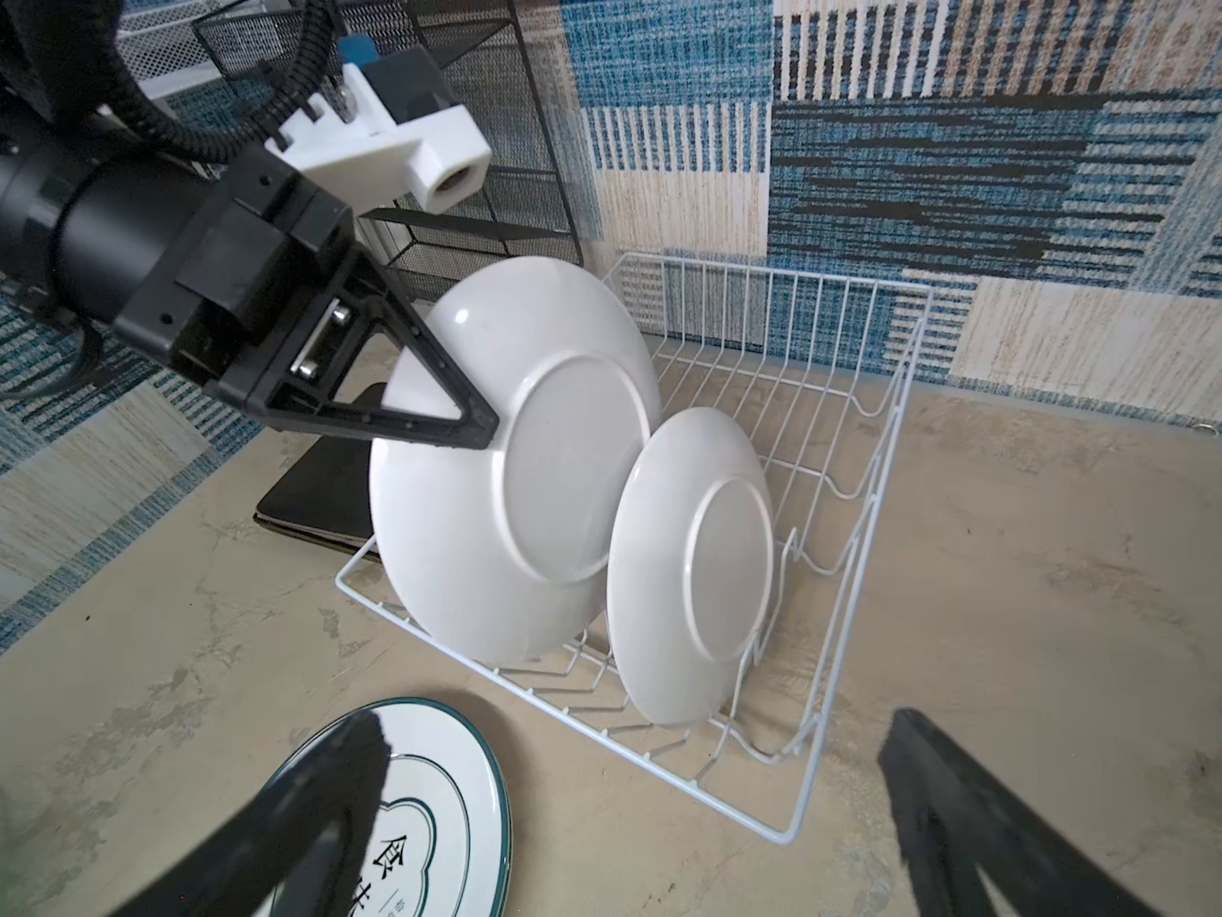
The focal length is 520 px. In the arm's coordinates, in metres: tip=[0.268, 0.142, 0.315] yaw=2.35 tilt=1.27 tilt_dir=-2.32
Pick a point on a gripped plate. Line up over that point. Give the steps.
Gripped plate: pixel (512, 477)
Going straight down, the gripper lands: below the image
Offset right in the image ≈ -0.063 m
Offset up in the image ≈ 0.130 m
Image right, in the arm's axes = (cos(yaw), sin(yaw)) = (cos(2.35), sin(2.35)) = (-0.703, 0.711)
Image up, in the arm's axes = (-sin(yaw), cos(yaw)) = (-0.711, -0.703)
Move = offset right × image right + offset up × image up = -0.063 × (-0.703, 0.711) + 0.130 × (-0.711, -0.703) = (-0.048, -0.136) m
New position = tip + move = (0.268, 0.142) + (-0.048, -0.136) = (0.220, 0.006) m
Length of the move = √((-0.048)² + (-0.136)²) = 0.144 m
Lined up before moving (within 0.02 m)? 0.144 ≥ 0.02, so no
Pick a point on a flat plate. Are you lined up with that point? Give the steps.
Flat plate: pixel (434, 792)
Going straight down, the gripper lands: below the image
Offset right in the image ≈ -0.186 m
Offset up in the image ≈ 0.073 m
Image right, in the arm's axes = (cos(yaw), sin(yaw)) = (cos(2.35), sin(2.35)) = (-0.703, 0.711)
Image up, in the arm's axes = (-sin(yaw), cos(yaw)) = (-0.711, -0.703)
Move = offset right × image right + offset up × image up = -0.186 × (-0.703, 0.711) + 0.073 × (-0.711, -0.703) = (0.079, -0.184) m
New position = tip + move = (0.268, 0.142) + (0.079, -0.184) = (0.347, -0.042) m
Length of the move = √(0.079² + (-0.184)²) = 0.200 m
Lined up (within 0.02 m)? 0.200 ≥ 0.02, so no
